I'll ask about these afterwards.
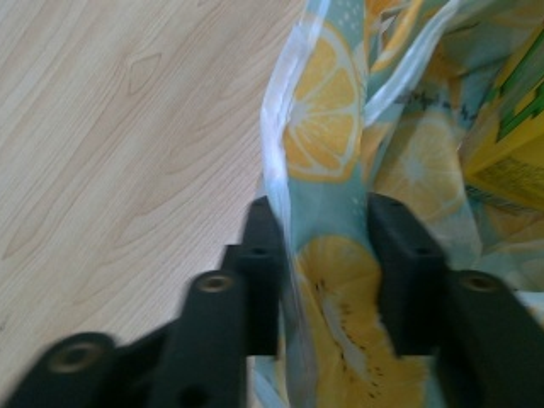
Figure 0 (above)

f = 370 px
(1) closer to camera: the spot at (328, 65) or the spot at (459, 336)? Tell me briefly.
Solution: I'd say the spot at (459, 336).
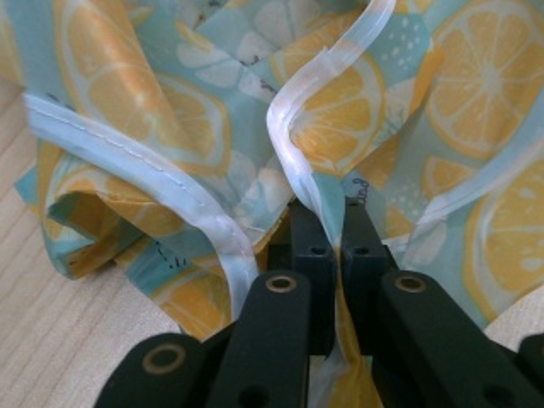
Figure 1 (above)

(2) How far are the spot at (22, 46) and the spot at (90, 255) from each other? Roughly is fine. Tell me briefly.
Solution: Just about 56 mm.
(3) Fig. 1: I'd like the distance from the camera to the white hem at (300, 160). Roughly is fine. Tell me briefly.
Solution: The camera is 94 mm from the white hem at (300, 160).
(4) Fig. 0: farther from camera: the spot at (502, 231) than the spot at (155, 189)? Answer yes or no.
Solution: no
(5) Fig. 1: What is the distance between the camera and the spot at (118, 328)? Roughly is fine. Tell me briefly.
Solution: I'd say 116 mm.
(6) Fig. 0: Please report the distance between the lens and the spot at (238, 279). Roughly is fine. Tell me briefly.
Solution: About 73 mm from the camera.
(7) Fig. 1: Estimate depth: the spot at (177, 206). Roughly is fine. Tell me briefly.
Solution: Roughly 83 mm.
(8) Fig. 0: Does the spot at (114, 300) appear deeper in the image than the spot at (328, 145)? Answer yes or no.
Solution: yes
